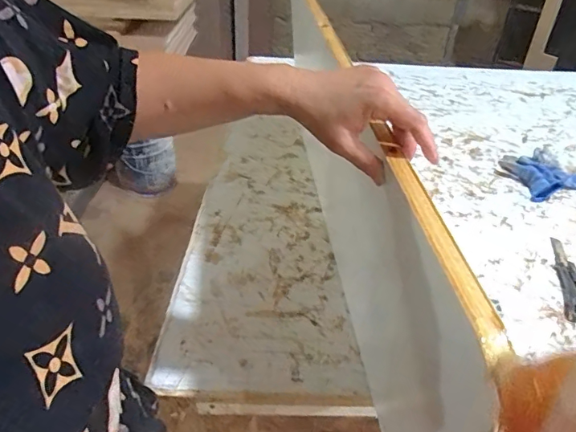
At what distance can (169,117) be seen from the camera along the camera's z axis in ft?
1.39

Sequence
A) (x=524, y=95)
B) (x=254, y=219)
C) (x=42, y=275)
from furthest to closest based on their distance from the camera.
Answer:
(x=524, y=95), (x=254, y=219), (x=42, y=275)

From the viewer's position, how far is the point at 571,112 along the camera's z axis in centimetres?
117.4

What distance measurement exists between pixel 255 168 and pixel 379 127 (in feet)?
1.88

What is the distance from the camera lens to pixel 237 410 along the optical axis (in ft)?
1.99

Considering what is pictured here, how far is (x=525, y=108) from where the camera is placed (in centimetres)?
120.1

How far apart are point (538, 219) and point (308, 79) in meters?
0.64

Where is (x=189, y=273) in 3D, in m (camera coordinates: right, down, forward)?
(-0.155, 0.091, 0.740)

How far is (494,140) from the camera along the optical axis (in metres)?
1.06

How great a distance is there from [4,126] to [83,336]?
0.412ft

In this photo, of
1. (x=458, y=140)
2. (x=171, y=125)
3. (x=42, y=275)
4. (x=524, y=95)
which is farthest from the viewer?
(x=524, y=95)

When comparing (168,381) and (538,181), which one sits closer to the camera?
(168,381)

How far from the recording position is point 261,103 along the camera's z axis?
402 mm

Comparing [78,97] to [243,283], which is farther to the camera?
[243,283]

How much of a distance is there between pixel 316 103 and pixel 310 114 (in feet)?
0.04

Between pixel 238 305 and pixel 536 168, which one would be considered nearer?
pixel 238 305

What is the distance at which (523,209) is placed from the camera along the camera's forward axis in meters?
0.86

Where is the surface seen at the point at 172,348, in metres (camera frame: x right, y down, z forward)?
(-0.153, 0.176, 0.624)

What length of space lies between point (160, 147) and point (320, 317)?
1549mm

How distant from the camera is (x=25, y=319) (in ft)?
0.83

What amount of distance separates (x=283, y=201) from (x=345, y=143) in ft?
1.65

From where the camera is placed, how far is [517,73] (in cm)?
138.3

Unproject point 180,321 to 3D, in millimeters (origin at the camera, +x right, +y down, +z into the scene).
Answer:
(-151, 149, 663)
